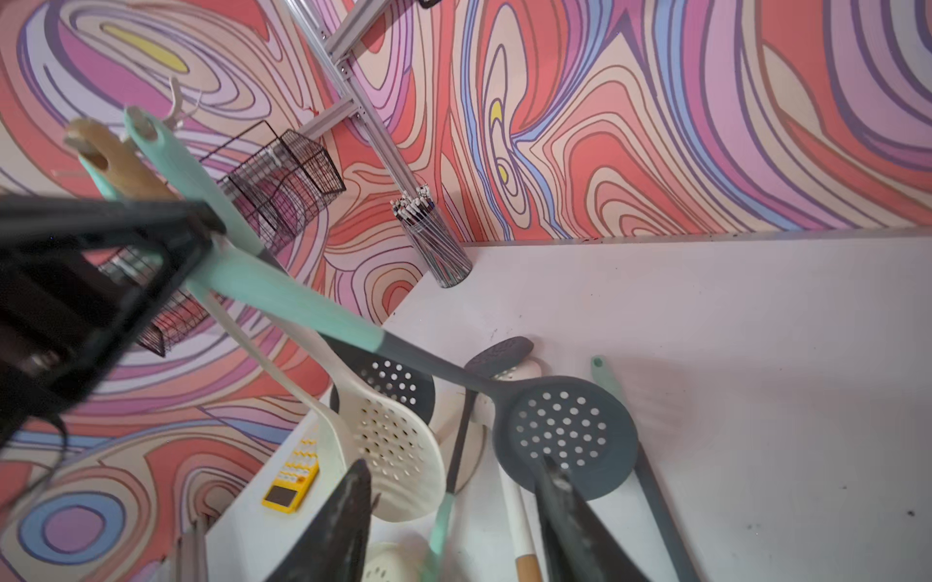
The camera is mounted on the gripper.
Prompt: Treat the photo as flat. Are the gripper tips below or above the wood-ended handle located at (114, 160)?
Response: below

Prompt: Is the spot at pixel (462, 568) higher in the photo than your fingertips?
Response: no

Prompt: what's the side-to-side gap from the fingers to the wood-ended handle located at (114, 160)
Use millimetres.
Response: left 204 mm

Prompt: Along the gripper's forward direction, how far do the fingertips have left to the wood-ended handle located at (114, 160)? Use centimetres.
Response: ~14.4 cm

